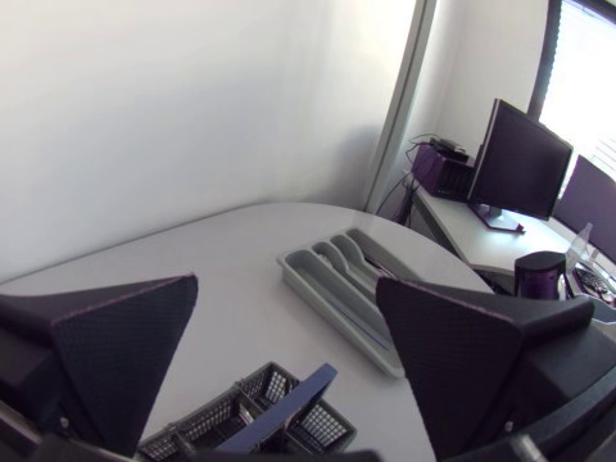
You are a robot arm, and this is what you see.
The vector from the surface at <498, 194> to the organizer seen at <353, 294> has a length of 94 cm.
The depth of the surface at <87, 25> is 31 cm.
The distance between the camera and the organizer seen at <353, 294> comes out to 60 cm.
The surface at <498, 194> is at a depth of 109 cm.
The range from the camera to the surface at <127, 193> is 57 cm.
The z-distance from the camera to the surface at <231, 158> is 76 cm.
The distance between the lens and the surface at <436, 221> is 114 cm.
